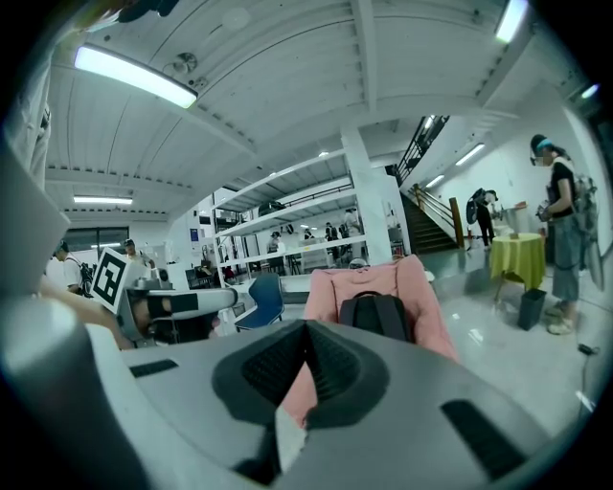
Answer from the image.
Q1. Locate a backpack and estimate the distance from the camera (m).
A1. (378, 315), 0.51 meters

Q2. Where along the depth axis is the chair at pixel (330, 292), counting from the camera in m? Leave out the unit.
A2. 0.83

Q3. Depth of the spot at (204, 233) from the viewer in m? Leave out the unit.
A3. 5.03

